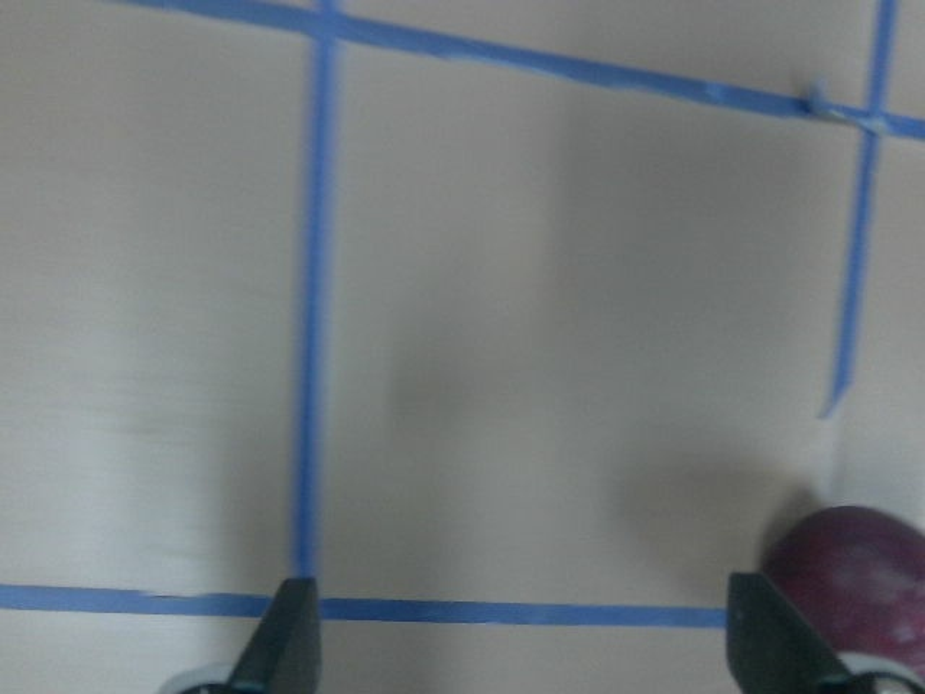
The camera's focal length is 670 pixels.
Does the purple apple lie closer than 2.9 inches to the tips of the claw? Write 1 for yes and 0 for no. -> 0
